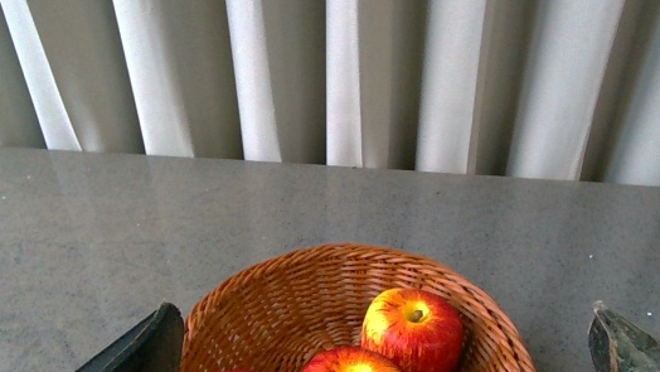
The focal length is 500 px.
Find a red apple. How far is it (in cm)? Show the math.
Position in the image: (413, 325)
Endpoints: (376, 297), (454, 368)
Span in the image = √((454 - 376)² + (368 - 297)²) = 105 px
Actual span ≈ 7.2 cm
Depth = focal length × actual span / span in the image = 500 × 7.2 / 105 = 34.3 cm
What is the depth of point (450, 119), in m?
0.657
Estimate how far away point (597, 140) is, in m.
0.674
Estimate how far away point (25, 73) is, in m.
0.691
